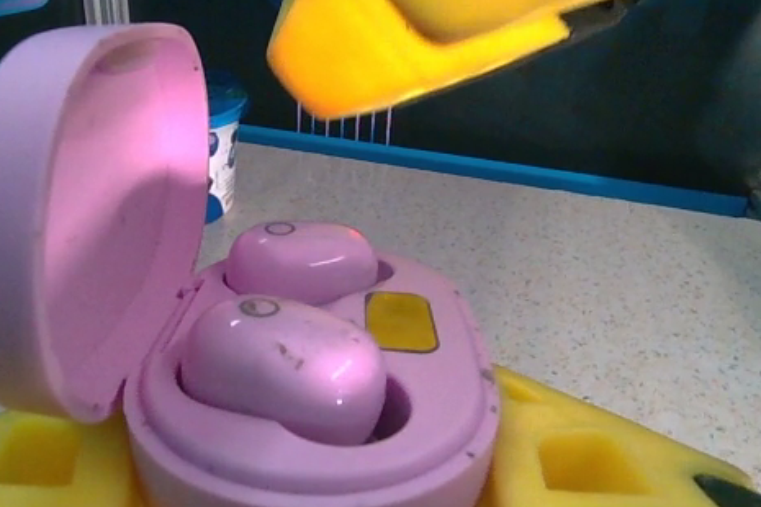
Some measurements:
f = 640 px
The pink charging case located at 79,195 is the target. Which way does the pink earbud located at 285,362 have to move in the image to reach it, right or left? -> left
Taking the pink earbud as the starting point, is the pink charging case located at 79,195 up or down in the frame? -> up
